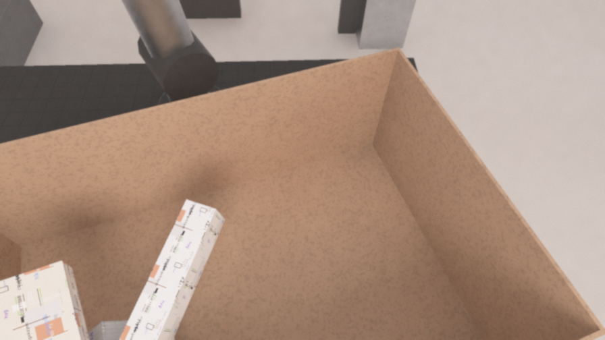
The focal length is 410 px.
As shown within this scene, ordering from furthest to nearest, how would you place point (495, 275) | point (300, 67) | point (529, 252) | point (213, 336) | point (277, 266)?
1. point (300, 67)
2. point (277, 266)
3. point (213, 336)
4. point (495, 275)
5. point (529, 252)

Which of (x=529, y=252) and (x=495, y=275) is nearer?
(x=529, y=252)

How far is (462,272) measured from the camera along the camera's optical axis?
57.1 centimetres

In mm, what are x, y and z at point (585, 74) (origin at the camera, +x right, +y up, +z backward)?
(1463, 493, -2126)

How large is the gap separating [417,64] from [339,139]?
1.62m

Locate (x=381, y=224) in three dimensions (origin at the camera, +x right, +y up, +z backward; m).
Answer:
(0.127, -0.088, -0.660)

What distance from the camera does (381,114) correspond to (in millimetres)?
674

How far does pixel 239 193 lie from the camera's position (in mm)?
686

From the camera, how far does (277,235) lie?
646 millimetres

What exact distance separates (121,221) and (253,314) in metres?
0.26

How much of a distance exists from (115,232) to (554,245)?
5.246 ft

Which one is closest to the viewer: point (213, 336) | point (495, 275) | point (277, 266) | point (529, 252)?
point (529, 252)

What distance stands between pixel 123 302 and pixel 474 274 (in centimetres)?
48.5

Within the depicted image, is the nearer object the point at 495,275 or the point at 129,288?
the point at 495,275

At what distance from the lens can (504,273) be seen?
0.48 m

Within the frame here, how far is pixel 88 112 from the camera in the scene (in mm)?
780

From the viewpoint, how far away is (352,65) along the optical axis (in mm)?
559

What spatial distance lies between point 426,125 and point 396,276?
0.23 meters

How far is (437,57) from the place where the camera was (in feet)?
7.13

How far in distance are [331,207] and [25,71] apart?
0.68 m

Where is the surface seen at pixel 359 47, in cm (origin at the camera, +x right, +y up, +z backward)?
(30.3, 65.0, -218.4)

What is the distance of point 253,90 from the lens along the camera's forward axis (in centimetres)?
53.2

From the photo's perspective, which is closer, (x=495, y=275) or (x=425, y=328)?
(x=495, y=275)
